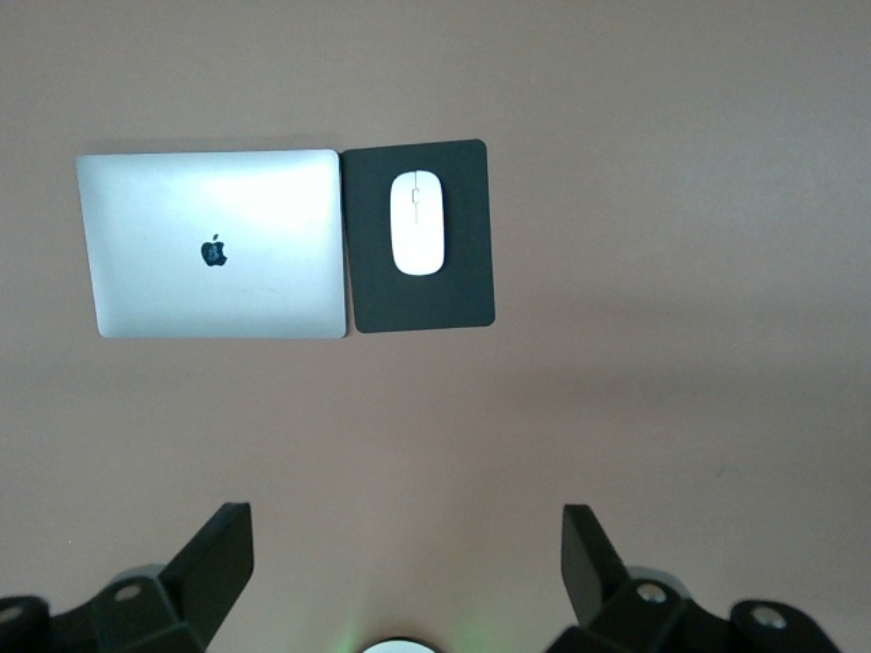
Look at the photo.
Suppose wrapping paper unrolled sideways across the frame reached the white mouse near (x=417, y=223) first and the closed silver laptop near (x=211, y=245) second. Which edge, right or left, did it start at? right
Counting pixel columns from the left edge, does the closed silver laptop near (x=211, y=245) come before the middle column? yes
